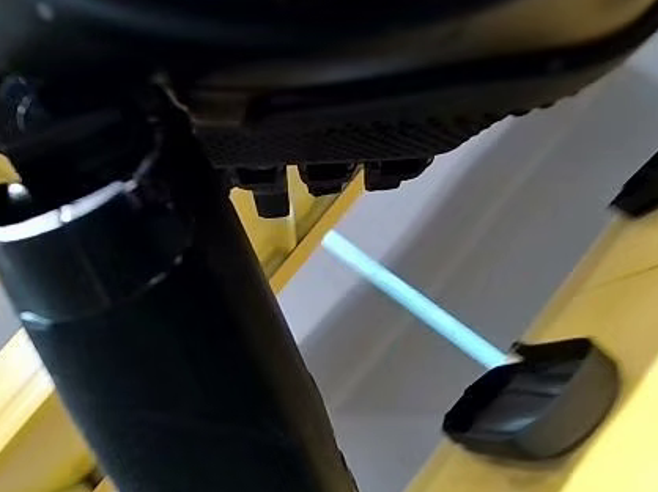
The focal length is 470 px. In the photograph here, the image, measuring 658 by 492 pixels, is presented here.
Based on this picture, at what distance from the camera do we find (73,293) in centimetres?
5.3

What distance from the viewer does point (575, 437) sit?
409mm

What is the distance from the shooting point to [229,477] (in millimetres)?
63

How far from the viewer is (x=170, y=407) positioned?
2.31 inches

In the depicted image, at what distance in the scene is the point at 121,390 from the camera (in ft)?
0.19

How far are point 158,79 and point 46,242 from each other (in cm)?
2.3

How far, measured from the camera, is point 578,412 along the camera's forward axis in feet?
1.36

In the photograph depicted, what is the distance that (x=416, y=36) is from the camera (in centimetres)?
5.4

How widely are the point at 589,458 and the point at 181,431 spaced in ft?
1.39

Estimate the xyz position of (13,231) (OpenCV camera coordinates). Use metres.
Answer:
(-0.037, -0.002, 0.052)

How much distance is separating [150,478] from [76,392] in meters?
0.02

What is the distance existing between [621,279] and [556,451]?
0.26m

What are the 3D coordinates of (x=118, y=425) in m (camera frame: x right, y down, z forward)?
(-0.028, 0.024, 0.058)

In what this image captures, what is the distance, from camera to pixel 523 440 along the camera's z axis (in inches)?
16.24

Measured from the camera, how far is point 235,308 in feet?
0.20

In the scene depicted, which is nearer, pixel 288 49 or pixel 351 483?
pixel 288 49

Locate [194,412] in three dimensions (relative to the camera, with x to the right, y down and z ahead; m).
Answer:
(-0.018, 0.022, 0.060)

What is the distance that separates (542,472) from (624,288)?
0.787 ft

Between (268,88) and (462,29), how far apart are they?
0.02 m

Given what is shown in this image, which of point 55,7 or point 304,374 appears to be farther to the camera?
point 304,374

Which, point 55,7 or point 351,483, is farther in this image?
point 351,483
